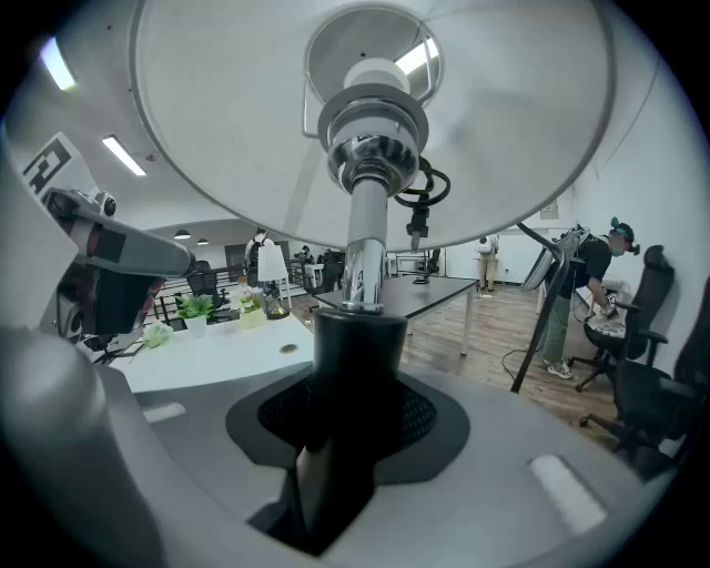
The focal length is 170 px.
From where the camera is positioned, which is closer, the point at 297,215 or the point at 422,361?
the point at 297,215

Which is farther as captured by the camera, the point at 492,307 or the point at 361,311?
the point at 492,307

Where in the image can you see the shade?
[244,105]

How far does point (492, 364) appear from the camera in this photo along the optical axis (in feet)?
3.926

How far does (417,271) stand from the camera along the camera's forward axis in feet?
16.293

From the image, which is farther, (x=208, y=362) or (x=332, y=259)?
(x=332, y=259)

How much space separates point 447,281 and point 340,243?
1.525m

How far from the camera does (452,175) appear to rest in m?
0.119

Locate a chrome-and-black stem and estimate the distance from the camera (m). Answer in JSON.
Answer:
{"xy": [352, 367], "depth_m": 0.060}

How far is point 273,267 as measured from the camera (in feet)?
2.517

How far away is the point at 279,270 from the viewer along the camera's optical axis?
787 mm

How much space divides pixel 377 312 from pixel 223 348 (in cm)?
70.5

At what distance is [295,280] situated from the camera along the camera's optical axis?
15.538 ft

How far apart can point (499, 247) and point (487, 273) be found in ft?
2.872

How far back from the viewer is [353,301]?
6.9 cm

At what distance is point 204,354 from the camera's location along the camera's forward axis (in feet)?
1.509

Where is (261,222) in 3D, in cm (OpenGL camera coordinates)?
(-7.9, 5.0, -12.8)

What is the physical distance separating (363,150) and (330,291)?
102.55 inches

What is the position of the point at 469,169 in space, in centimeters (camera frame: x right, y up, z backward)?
(10.0, 9.8, -11.4)
